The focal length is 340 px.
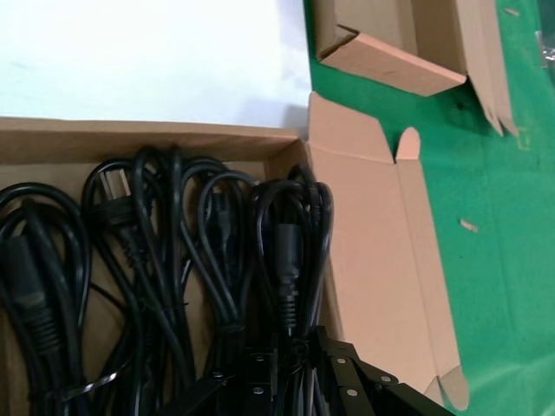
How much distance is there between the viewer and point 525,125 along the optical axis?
553 millimetres

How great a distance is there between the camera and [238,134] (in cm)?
21.9

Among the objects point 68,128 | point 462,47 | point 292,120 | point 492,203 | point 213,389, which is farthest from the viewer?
point 492,203

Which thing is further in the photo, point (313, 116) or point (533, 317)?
point (533, 317)

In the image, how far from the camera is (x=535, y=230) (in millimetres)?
513

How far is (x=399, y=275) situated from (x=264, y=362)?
0.230m

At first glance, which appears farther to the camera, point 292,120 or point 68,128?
point 292,120

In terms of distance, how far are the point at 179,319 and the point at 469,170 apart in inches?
16.36

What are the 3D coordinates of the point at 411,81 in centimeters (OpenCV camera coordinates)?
(14.8, -14.4, 37.8)

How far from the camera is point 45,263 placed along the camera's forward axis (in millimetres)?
174

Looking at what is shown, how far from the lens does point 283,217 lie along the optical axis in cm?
22.5

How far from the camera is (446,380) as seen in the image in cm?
35.8

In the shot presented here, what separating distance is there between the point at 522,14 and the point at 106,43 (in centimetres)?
70.1

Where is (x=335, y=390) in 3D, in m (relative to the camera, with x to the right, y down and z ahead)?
(0.019, 0.061, 0.113)

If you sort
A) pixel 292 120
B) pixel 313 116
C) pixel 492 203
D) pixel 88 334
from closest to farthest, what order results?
pixel 88 334, pixel 313 116, pixel 292 120, pixel 492 203

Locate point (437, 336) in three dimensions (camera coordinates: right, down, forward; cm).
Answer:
(16.9, 13.5, 36.0)

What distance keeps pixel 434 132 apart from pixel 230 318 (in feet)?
1.141

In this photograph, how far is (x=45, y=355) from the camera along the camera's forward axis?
0.171 m

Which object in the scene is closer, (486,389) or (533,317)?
(486,389)

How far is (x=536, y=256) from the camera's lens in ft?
1.649

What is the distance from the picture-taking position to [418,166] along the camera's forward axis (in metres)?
0.390

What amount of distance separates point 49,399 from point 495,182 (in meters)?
0.541
